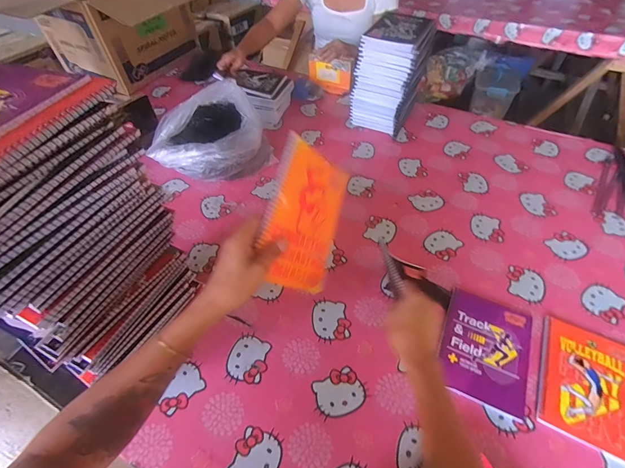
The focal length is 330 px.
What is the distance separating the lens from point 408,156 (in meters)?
0.98

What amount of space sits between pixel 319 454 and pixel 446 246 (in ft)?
1.64

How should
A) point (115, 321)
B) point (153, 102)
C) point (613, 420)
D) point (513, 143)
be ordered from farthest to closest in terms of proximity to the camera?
point (153, 102) > point (513, 143) > point (613, 420) > point (115, 321)

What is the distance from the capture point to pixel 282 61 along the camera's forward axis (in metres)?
2.59

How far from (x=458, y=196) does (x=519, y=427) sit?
53.3cm

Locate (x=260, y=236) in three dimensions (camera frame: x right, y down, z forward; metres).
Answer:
(-0.067, 0.004, 0.429)

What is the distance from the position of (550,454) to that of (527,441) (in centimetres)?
3.3

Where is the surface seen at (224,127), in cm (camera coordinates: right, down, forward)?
(-26.5, -32.3, 99.1)

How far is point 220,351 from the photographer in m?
0.62

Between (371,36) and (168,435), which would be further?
(371,36)

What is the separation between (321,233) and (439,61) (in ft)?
6.95

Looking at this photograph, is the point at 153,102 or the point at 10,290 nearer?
the point at 10,290

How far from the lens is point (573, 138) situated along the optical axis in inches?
40.10

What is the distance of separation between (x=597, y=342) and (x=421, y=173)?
21.26 inches

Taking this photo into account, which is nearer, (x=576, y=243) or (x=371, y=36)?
(x=576, y=243)

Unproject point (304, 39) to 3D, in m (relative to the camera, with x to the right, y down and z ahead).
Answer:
(-0.057, -1.521, 2.546)

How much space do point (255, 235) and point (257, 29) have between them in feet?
3.69

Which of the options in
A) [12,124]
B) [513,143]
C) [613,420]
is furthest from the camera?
[513,143]

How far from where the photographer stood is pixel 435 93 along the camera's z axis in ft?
7.20

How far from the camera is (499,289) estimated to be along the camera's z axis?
2.252 ft

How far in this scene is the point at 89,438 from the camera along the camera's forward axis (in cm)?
34.2

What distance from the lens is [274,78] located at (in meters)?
1.14

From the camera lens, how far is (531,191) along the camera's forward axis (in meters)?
0.87
